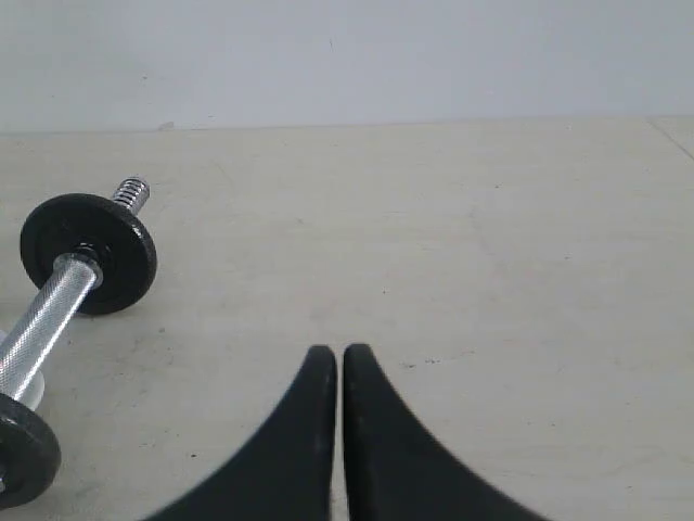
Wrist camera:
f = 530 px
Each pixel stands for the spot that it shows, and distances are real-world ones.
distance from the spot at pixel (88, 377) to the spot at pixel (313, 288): 16 cm
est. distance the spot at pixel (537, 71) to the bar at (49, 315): 56 cm
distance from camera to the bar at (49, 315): 31 cm
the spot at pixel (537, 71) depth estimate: 63 cm
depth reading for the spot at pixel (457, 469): 7 cm
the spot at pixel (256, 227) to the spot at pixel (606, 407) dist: 31 cm
